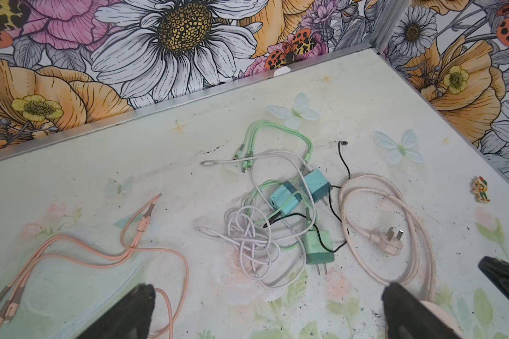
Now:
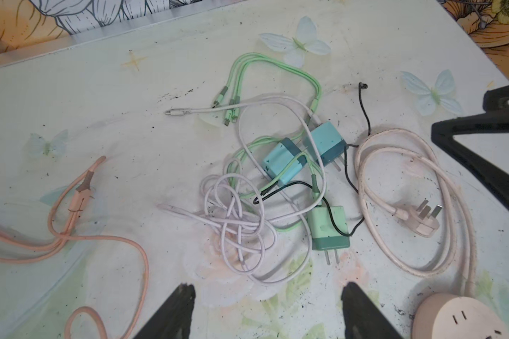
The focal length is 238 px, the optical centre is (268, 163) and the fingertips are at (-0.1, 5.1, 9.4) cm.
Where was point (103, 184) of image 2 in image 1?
[156, 214]
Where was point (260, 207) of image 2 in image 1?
[268, 230]
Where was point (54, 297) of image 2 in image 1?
[122, 293]
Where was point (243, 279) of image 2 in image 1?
[255, 285]
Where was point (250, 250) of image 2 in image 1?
[260, 262]
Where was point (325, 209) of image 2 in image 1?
[315, 232]
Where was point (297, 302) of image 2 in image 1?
[295, 304]
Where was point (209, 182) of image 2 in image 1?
[231, 212]
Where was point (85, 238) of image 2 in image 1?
[147, 250]
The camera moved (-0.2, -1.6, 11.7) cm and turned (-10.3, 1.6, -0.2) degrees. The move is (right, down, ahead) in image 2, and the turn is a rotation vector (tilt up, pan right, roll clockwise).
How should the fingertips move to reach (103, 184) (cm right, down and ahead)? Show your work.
In image 1: (156, 214)
Lens distortion: small
With the camera's turn undone = (156, 214) rotated by (10.3, -1.6, 0.2) degrees = (150, 170)
Shift in x = 150 - 103 = 47 px
Pixels from centre = 150 - 268 = -118 px
Depth = (focal length * move right - pixels from centre * move ahead) / shift = (238 * (-0.2) - (-118) * 11.7) / 47 = (-47.6 - (-1380.6)) / 47 = 1333 / 47 = 28.4 cm
Right of the camera = (x - centre x) * depth / focal length = (103 - 268) * 28.4 / 238 = -19.7 cm
Down from the camera = (y - centre y) * depth / focal length = (184 - 163) * 28.4 / 238 = 2.5 cm
From the fingertips = (right, down, depth) - fingertips = (-19.7, 2.5, 28.4) - (-0.1, 5.1, 9.4) = (-19.6, -2.6, 19.0) cm
Between the fingers? no
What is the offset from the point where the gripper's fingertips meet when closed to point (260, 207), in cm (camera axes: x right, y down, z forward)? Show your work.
In image 1: (268, 230)
Lens distortion: small, but non-square pixels can throw off triangulation
Estimated depth ≈ 24.9 cm
Right of the camera ≈ -0.8 cm
Down from the camera ≈ 4.3 cm
From the fingertips = (right, down, depth) - fingertips = (-0.8, 4.3, 24.9) - (-0.1, 5.1, 9.4) = (-0.7, -0.8, 15.5) cm
Between the fingers? no
